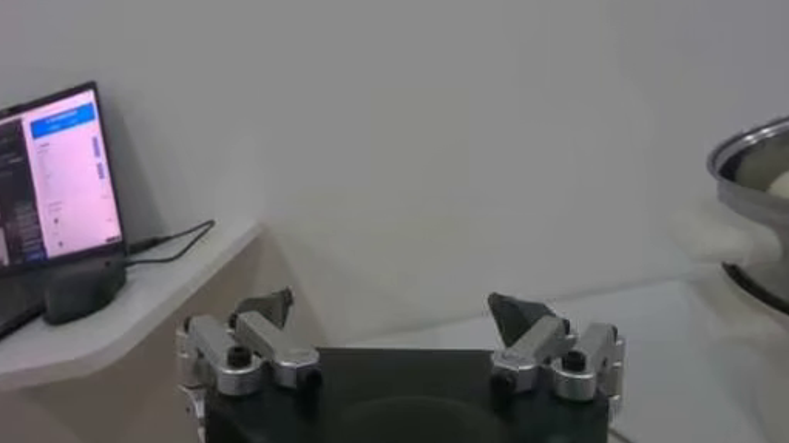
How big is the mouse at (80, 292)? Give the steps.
Physical span ≈ 8.3 cm
Edge pixels: (45, 304), (126, 277)
Span in the image = √((126 - 45)² + (304 - 277)²) = 85 px
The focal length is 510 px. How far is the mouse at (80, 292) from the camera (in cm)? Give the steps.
Distance = focal length × physical span / span in the image = 510 × 8.3 / 85 = 49.8 cm
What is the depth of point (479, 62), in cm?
62.2
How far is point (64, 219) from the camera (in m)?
0.715
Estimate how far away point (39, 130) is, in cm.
72.9
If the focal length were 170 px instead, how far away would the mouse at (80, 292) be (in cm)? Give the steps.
Distance = focal length × physical span / span in the image = 170 × 8.3 / 85 = 16.6 cm
